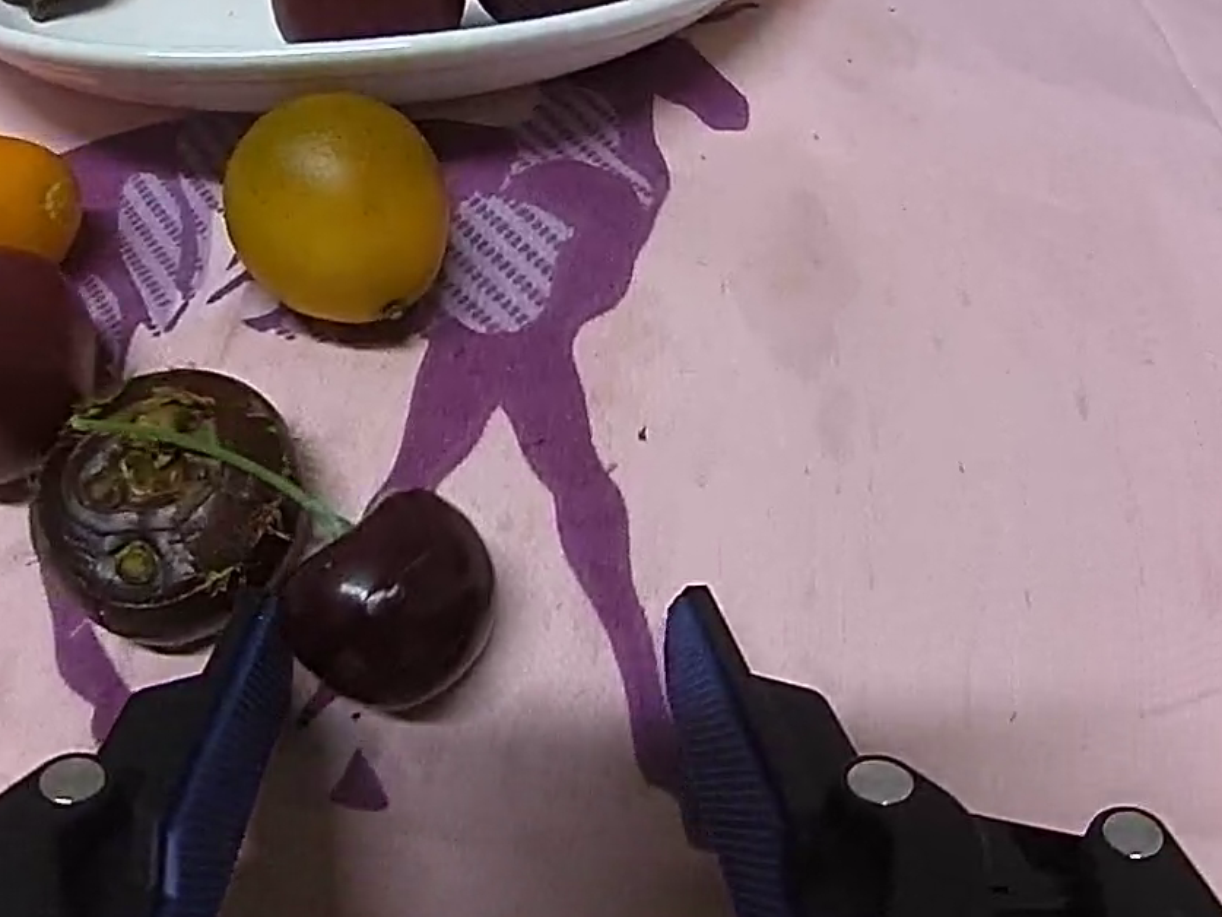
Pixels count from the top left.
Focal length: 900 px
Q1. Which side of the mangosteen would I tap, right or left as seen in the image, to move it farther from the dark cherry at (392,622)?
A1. Right.

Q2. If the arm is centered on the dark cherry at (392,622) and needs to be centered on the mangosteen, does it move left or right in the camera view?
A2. Left.

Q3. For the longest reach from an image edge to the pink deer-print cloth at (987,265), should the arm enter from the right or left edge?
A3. Left.

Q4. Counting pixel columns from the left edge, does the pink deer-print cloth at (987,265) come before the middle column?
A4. No.

